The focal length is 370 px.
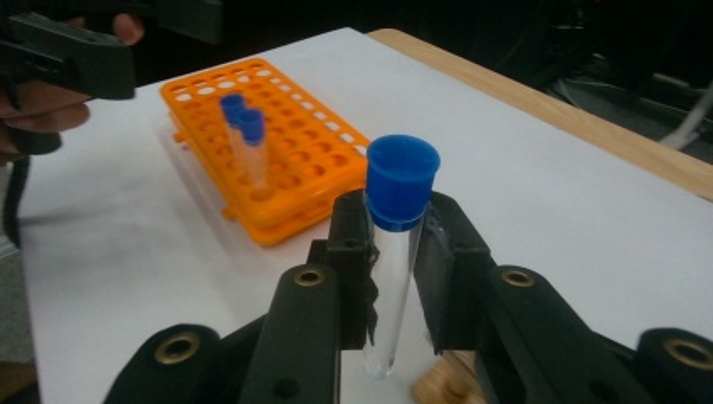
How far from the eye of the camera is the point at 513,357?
0.06 metres

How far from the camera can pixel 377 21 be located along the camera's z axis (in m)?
1.53

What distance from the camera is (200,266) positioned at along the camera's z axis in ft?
0.93

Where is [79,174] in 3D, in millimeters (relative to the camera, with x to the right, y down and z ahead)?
(-276, -27, 362)

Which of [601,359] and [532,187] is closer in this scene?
[601,359]

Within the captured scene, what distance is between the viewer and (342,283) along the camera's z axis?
7.7 cm

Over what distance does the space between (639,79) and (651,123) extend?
227mm

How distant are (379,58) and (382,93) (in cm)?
10.7

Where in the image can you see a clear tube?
(392, 253)

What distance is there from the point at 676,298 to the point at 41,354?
0.43 metres

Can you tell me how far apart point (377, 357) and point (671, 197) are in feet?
1.17

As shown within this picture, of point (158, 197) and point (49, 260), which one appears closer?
point (49, 260)

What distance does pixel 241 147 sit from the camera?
23.8 centimetres

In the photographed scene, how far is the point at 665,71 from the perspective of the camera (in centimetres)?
175.1

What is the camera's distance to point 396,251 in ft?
0.27

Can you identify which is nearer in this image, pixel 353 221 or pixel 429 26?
pixel 353 221

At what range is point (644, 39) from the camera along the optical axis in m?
1.43

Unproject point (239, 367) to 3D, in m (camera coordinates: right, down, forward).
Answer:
(-0.020, 0.028, 0.062)
